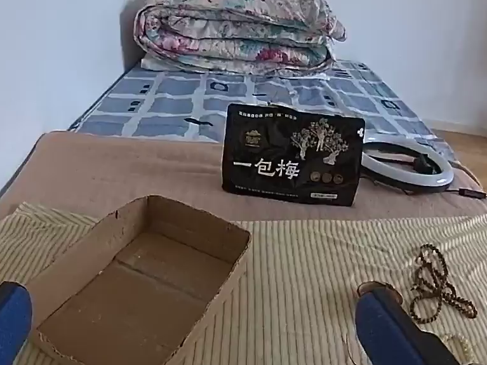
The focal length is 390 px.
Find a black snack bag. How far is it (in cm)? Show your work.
Location: (282, 152)
Opposite edges: (224, 145), (360, 163)
Apparent size = √((360 − 224)² + (163 − 145)²) = 137 px
Actual size ≈ 23.4 cm
Depth = focal length × actual size ÷ apparent size = 390 × 23.4 ÷ 137 = 66.6 cm
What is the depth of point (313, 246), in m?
0.550
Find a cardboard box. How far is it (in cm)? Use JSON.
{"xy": [123, 307], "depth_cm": 44.1}
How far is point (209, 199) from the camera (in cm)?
65.6
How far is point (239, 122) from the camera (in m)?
0.644
